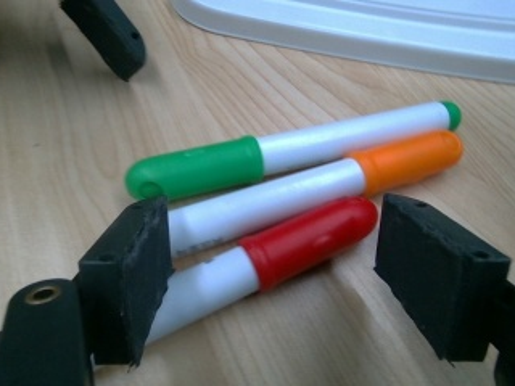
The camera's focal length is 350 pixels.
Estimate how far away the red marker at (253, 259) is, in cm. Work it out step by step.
Actual size: about 1.7 cm
Opposite edges: (244, 238), (268, 289)
Size in the image = sqrt((268 - 244)^2 + (289 - 238)^2) = 56 px
Depth = focal length * actual size / size in the image = 350 * 1.7 / 56 = 10.6 cm
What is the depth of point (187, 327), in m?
0.105
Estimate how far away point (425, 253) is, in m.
0.075
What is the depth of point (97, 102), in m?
0.154
